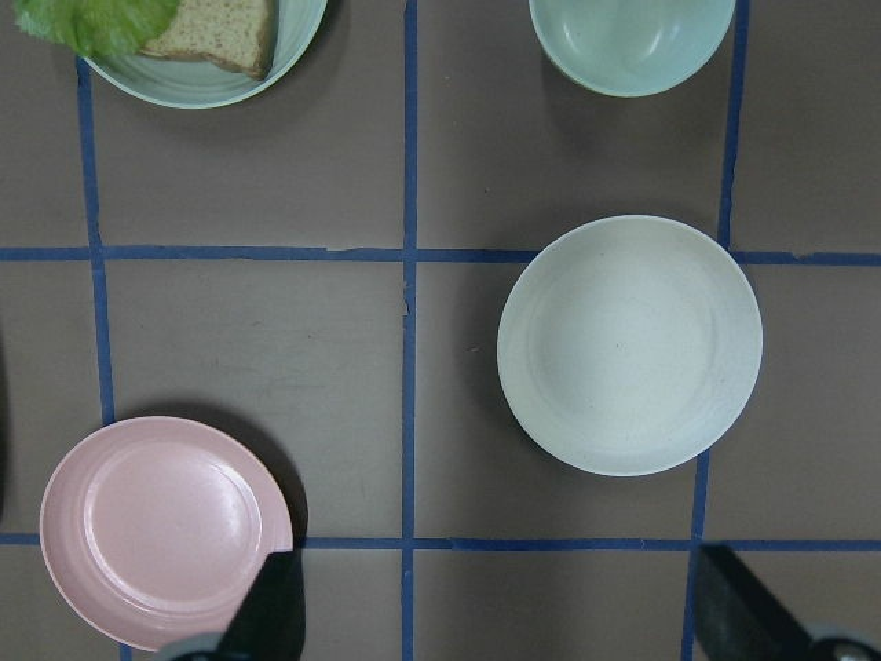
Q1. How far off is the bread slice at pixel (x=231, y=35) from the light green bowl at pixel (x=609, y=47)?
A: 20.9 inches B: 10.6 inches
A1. B

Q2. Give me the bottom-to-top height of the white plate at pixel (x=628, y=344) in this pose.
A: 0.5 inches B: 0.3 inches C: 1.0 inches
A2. C

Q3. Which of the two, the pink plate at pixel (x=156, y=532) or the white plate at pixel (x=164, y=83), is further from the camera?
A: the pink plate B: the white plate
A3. A

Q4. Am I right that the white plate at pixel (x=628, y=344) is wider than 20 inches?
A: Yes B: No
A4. B

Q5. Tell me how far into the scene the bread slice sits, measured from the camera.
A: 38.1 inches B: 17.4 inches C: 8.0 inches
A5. B

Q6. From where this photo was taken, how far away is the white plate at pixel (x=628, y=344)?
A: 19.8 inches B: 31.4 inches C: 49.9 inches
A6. A

